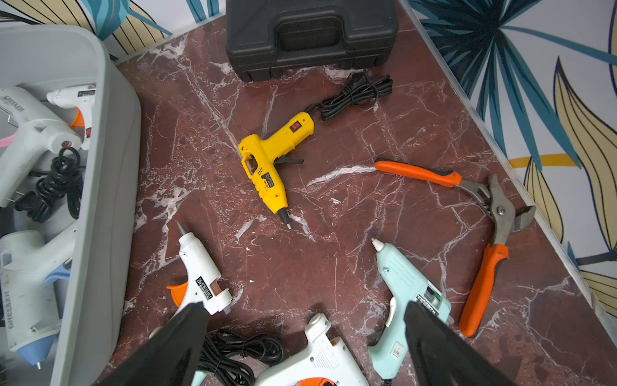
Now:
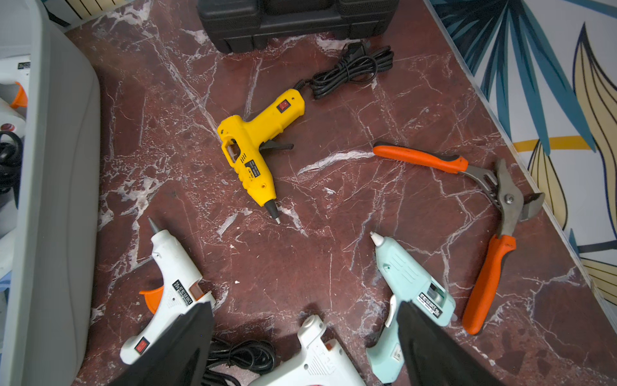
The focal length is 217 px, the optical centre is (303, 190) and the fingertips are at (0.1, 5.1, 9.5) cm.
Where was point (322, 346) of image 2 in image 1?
[327, 341]
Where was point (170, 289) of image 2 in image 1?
[194, 284]
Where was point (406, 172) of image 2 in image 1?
[405, 185]
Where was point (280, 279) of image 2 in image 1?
[290, 279]
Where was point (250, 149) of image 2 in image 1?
[266, 163]
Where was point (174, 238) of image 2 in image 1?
[198, 240]
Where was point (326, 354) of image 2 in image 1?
[330, 349]
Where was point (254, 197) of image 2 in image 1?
[268, 205]
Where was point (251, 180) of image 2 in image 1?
[266, 190]
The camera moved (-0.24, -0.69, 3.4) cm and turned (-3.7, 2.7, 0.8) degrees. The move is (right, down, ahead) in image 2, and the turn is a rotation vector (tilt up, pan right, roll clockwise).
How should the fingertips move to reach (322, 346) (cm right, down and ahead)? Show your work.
Same point in image 1: (327, 341)
Lens distortion: small
Without the rotation = (327, 341) rotated by (3.7, -2.7, -0.8) degrees = (318, 320)
Shift in y = 320 - 346 = -26 px
Pixels from centre = 320 - 190 = 130 px
Depth = (focal length * move down - pixels from centre * move ahead) / shift = (217 * (-0.69) - 130 * 3.4) / (-26) = (-149.73 - 442) / (-26) = -591.73 / (-26) = 22.8 cm
Right of the camera ~ 2.0 cm
Down from the camera ~ 15.3 cm
From the fingertips = (right, down, depth) - fingertips = (2.0, 15.3, 22.8) - (0.1, 5.1, 9.5) = (1.9, 10.2, 13.3) cm
Between the fingers? no
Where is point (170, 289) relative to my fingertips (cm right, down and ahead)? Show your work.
Same point in image 1: (194, 284)
Lens distortion: small
Without the rotation = (194, 284) rotated by (3.7, -2.7, -0.8) degrees = (185, 271)
Shift in y = 271 - 289 = -18 px
Pixels from centre = 271 - 190 = 81 px
Depth = (focal length * move down - pixels from centre * move ahead) / shift = (217 * (-0.69) - 81 * 3.4) / (-18) = (-149.73 - 275.4) / (-18) = -425.13 / (-18) = 23.6 cm
Right of the camera ~ -14.4 cm
Down from the camera ~ 10.0 cm
From the fingertips = (right, down, depth) - fingertips = (-14.4, 10.0, 23.6) - (0.1, 5.1, 9.5) = (-14.5, 4.9, 14.1) cm
Between the fingers? no
